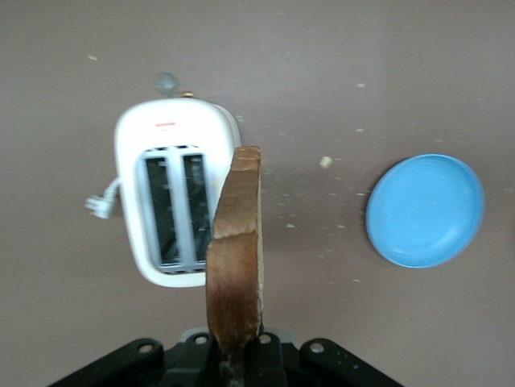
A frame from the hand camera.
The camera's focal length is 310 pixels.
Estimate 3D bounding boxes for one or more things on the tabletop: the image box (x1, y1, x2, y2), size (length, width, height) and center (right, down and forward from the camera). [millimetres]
1. blue plate: [366, 154, 484, 268], [197, 192, 21], [286, 33, 531] mm

